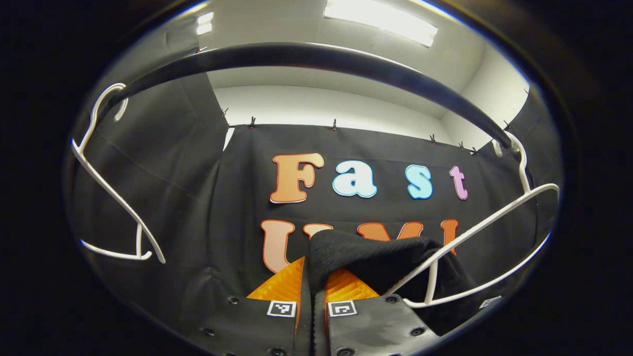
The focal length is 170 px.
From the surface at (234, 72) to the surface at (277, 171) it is 180 centimeters.
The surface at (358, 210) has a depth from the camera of 65 centimeters.
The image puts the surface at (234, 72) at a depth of 143 centimeters.
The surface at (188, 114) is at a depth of 51 centimeters.
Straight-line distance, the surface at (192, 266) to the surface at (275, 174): 61 centimeters.
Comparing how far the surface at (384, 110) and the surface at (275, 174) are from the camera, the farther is the surface at (384, 110).
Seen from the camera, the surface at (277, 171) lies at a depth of 75 centimeters.
